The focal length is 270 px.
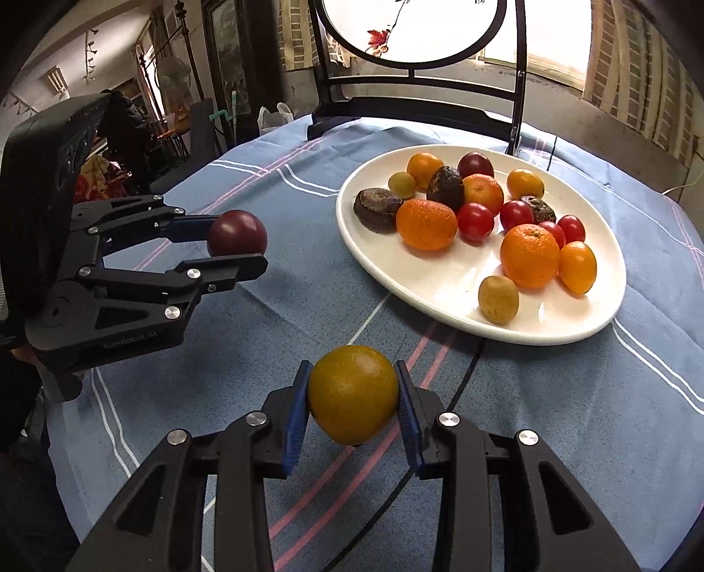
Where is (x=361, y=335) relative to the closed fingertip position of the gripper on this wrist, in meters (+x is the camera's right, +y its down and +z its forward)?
(0.004, -0.014, 0.041)

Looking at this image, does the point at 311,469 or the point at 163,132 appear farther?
the point at 163,132

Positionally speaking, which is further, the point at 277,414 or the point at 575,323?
the point at 575,323

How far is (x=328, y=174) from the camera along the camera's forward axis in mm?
315

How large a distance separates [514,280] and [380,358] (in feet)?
0.397

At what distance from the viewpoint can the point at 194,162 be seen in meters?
1.633

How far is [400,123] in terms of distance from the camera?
16.52 inches

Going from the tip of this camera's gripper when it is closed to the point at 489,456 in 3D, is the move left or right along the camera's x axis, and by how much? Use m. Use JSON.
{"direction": "right", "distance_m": 0.039}

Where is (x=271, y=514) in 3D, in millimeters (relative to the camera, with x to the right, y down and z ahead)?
(-43, 113, 105)

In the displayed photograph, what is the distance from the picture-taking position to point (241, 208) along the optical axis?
279 mm

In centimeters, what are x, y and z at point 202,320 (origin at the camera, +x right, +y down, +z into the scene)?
(-12.1, 1.6, 19.3)

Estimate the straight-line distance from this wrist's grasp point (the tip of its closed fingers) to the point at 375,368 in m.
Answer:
0.031

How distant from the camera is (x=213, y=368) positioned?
0.540ft

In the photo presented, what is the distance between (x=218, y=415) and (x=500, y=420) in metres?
0.165

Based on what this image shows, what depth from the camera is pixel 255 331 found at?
0.593ft

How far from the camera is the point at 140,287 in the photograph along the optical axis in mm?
96

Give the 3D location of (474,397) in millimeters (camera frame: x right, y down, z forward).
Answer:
(67, 55, 134)

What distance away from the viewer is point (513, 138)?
26.3cm

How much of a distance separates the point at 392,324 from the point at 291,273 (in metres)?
0.091

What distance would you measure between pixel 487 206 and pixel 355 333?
150 mm

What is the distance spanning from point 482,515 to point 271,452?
0.189ft

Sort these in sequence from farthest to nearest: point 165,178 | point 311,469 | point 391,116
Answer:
point 165,178 → point 391,116 → point 311,469

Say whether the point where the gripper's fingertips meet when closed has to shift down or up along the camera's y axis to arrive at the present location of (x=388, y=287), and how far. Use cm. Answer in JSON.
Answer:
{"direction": "up", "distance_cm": 4.3}

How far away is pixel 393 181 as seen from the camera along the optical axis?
0.237m

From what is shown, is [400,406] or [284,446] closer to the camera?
[284,446]

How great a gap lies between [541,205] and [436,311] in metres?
0.173

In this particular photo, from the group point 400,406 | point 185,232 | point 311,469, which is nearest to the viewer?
point 400,406
